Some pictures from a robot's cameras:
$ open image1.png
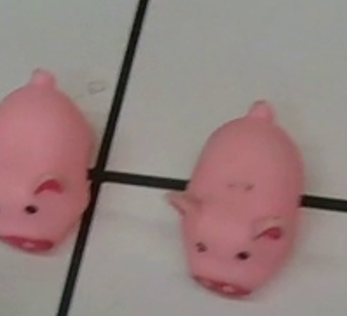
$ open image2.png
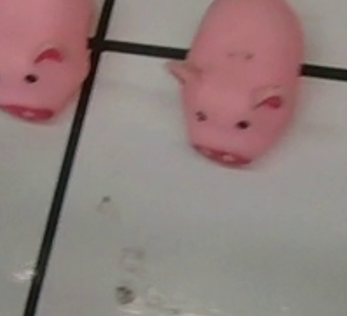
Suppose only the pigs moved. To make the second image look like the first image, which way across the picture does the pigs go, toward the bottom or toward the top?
toward the bottom
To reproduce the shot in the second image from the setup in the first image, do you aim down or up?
down
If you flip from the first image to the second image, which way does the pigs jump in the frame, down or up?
up
